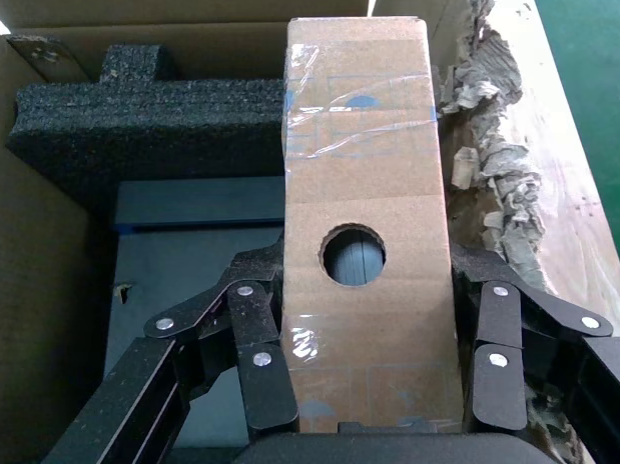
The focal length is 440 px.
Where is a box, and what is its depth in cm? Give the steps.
Position in the image: (370, 346)
Edges: (286, 232), (443, 219)
Apparent size = sqrt((443 - 286)^2 + (232 - 219)^2) = 158 px
True size: about 4.8 cm
Depth = focal length * true size / apparent size = 440 * 4.8 / 158 = 13.4 cm
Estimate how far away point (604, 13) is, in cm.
133.7
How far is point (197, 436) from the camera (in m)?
0.345
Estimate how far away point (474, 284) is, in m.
0.119
